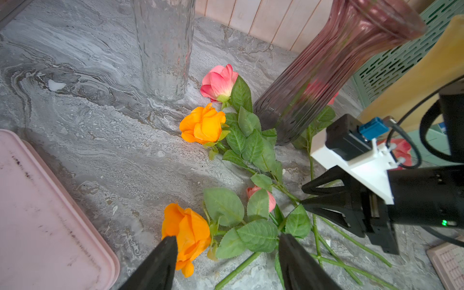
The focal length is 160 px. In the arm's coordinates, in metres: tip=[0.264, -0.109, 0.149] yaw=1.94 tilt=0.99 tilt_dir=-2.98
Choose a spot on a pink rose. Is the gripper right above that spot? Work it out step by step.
Pink rose: pixel (218, 83)
Going straight down, the gripper lands at: (201, 239)
Error right in the image: about 0.012 m
Error up in the image: about 0.226 m
Image right, in the arm's axes = (cos(yaw), sin(yaw)) = (cos(1.94), sin(1.94)) = (-0.361, 0.933)
Image up, in the arm's axes = (-sin(yaw), cos(yaw)) = (-0.933, -0.361)
Move = error right * image right + error up * image up = 0.012 * (-0.361, 0.933) + 0.226 * (-0.933, -0.361) = (-0.215, -0.070) m
Target = tip + move = (0.264, -0.109) + (-0.215, -0.070) = (0.049, -0.179) m
Length of the move = sqrt((-0.215)^2 + (-0.070)^2) = 0.226 m
Lined up (within 0.02 m)? 0.226 >= 0.02, so no
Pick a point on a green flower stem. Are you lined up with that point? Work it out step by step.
Green flower stem: pixel (252, 258)
Going straight down, the gripper lands at: (201, 239)
Error right in the image: about 0.074 m
Error up in the image: about -0.020 m
Image right, in the arm's axes = (cos(yaw), sin(yaw)) = (cos(1.94), sin(1.94)) = (-0.361, 0.933)
Image up, in the arm's axes = (-sin(yaw), cos(yaw)) = (-0.933, -0.361)
Move = error right * image right + error up * image up = 0.074 * (-0.361, 0.933) + (-0.020) * (-0.933, -0.361) = (-0.008, 0.076) m
Target = tip + move = (0.264, -0.109) + (-0.008, 0.076) = (0.256, -0.033) m
Length of the move = sqrt((-0.008)^2 + 0.076^2) = 0.076 m
Lined up (within 0.02 m)? 0.076 >= 0.02, so no
